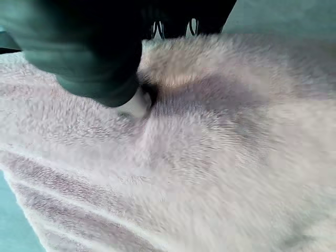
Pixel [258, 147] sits 91 millimetres from the camera.
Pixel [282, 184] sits 95 millimetres from the camera.
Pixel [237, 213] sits 96 millimetres from the camera.
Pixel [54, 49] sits 48 millimetres from the camera.
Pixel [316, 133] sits 92 millimetres from the camera.
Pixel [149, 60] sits 94 millimetres from the camera.
